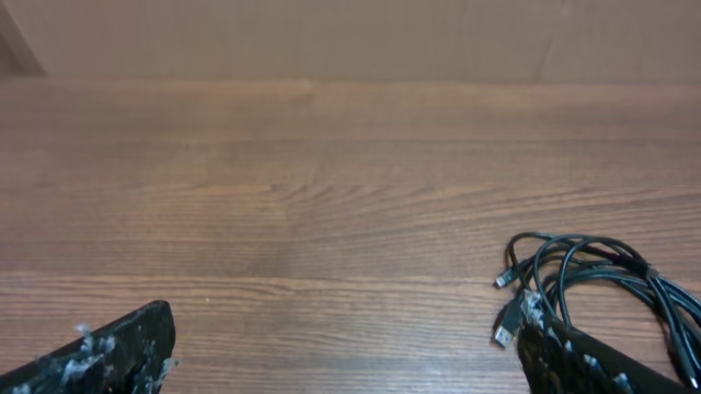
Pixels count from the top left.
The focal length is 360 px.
Camera-to-surface at <532, 118> range? Reply in plain English. About 19.9 inches from the camera.
Which of the surface at <246, 146> and the surface at <337, 247> is the camera farther from? Reply in plain English. The surface at <246, 146> is deeper.
Please give distance of the surface at <643, 103> from the surface at <337, 247>. Reply in plain English. Roughly 21.0 inches in a straight line.
Give me the range from the camera to the surface at <53, 155>. Reply in plain English. Approximately 17.3 inches.
Find the distance between the surface at <551, 248> and the surface at <78, 367>. Reply in plain English. They're about 14.4 inches apart.
Depth-wise, the surface at <551, 248> or the surface at <643, 103>: which comes first? Reply in plain English. It looks like the surface at <551, 248> is nearer.
Can you tell how far the surface at <78, 367> is from the camera? Reply in plain English. About 2.5 inches.
Any idea how far the surface at <532, 118> is from the surface at <53, 155>? Reply in plain English. roughly 25.1 inches
